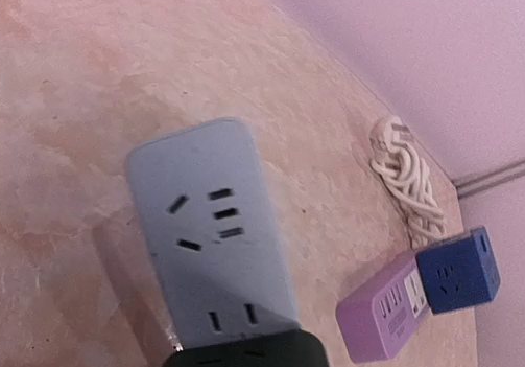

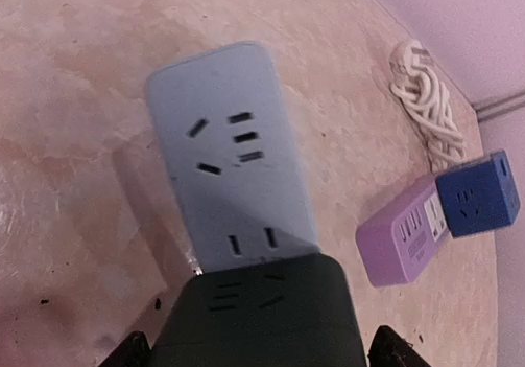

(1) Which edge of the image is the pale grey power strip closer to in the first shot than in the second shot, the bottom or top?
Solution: bottom
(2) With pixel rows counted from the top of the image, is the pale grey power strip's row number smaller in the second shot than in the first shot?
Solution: yes
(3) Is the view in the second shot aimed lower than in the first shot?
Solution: yes
